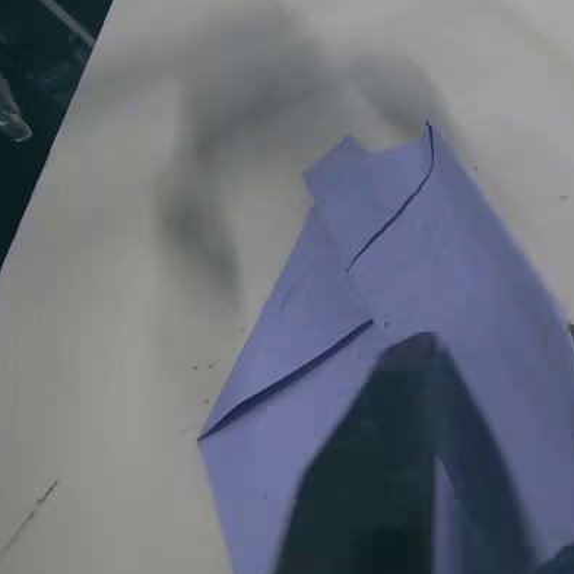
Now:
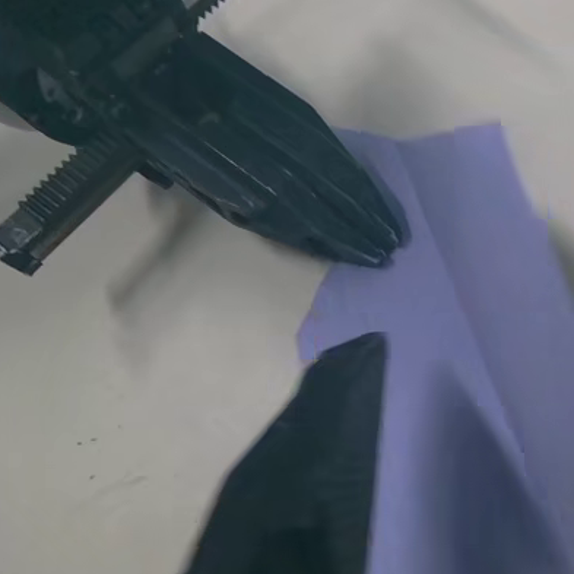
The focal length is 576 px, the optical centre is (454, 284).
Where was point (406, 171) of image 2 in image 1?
moved
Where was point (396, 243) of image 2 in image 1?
moved
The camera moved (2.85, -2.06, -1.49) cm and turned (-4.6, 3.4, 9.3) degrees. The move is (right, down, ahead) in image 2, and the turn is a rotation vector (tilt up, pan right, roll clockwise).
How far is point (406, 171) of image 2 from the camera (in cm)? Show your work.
Same point in image 1: it moved, so can't triangulate
Estimated depth ≈ 13.9 cm
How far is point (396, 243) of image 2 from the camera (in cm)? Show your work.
Same point in image 1: it moved, so can't triangulate
Estimated depth ≈ 13.4 cm
